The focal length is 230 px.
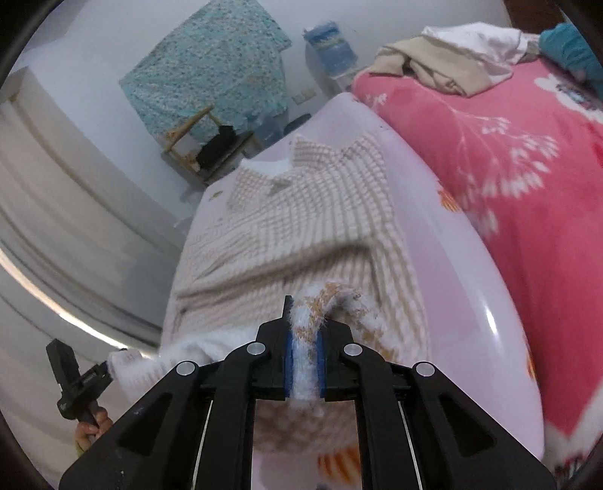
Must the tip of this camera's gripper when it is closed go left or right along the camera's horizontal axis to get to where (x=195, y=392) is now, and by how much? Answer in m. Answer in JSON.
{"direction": "left", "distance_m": 0.037}

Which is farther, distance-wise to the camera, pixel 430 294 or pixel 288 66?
pixel 288 66

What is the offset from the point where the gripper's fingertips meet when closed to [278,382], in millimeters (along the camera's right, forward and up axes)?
(-10, -62, -6)

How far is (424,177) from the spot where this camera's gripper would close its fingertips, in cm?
22.4

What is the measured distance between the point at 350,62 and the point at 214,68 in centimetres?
96.2

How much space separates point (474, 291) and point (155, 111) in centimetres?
201.3

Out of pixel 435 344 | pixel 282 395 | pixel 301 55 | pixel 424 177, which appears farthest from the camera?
pixel 301 55

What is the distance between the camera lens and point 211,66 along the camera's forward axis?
117.4cm

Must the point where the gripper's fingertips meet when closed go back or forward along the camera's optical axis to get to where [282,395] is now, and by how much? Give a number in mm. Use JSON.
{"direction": "back", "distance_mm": 63}

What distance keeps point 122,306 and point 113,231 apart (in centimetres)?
53.2

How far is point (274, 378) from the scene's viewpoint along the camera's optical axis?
69 millimetres

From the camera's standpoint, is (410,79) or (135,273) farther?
(135,273)

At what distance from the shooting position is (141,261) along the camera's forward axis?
53.20 inches

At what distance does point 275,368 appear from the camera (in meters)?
0.073

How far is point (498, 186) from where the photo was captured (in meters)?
0.174

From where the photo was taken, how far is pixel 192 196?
1638 millimetres

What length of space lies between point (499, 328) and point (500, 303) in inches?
0.91

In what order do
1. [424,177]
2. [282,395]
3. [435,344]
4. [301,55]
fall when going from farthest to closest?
[301,55] > [424,177] > [435,344] > [282,395]

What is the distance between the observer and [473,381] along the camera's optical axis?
0.130 m

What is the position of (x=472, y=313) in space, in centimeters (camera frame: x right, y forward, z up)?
(14.4, 15.9, -5.3)

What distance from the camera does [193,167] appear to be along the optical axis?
128.5cm

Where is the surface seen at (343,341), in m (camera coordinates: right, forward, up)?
(0.015, 0.088, -0.036)

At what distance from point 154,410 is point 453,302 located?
217 millimetres

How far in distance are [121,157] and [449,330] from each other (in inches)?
75.35

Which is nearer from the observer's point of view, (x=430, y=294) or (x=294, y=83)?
(x=430, y=294)

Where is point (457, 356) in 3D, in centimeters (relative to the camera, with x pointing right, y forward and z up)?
(12.5, 14.9, -8.6)

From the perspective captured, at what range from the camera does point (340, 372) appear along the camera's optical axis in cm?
7.2
